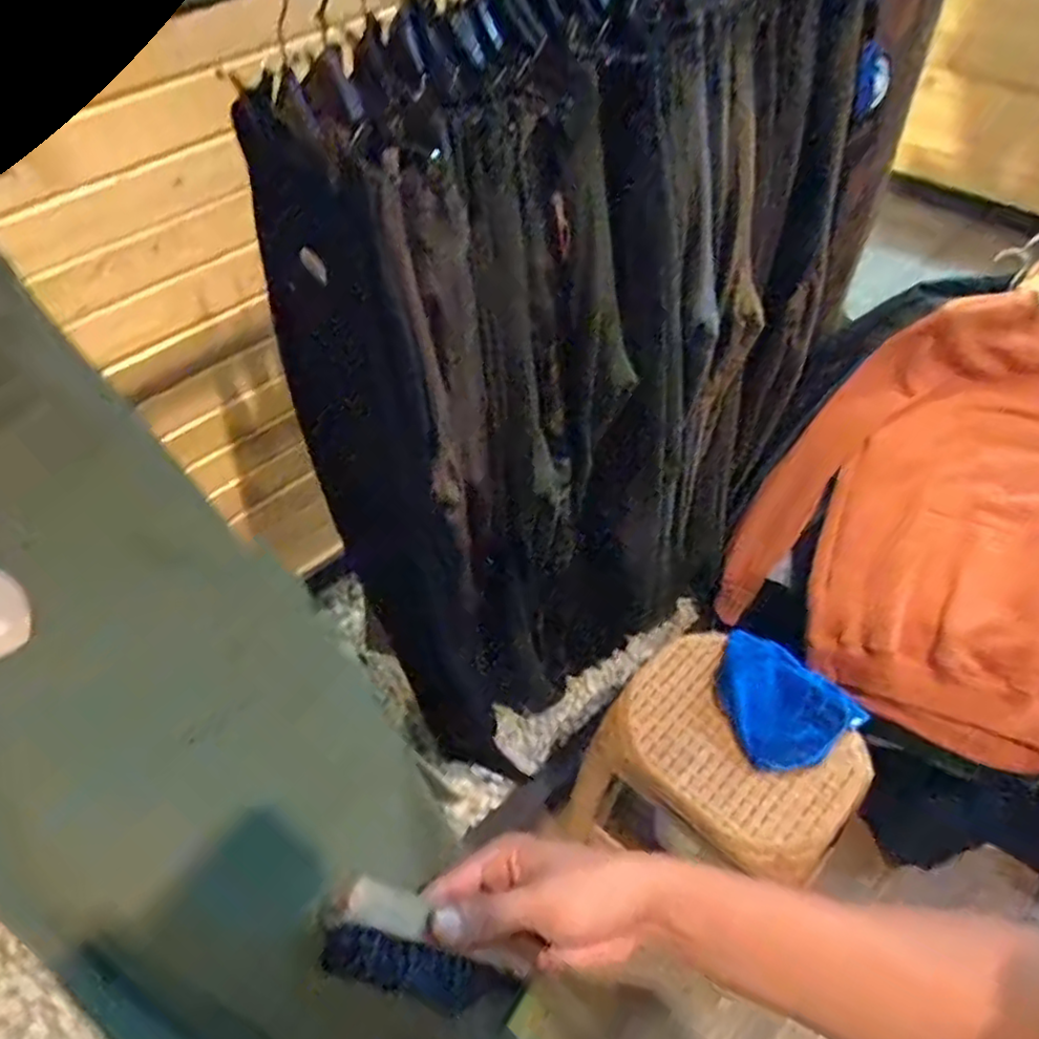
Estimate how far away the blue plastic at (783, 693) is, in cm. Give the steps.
Edges: (728, 635), (859, 729)
Physical size ≈ 22.0 cm
Size in the image = √((859 − 728)² + (729 − 635)²) = 161 px
Focal length ≈ 720 px
Depth = focal length × physical size / size in the image = 720 × 22.0 / 161 = 98.4 cm
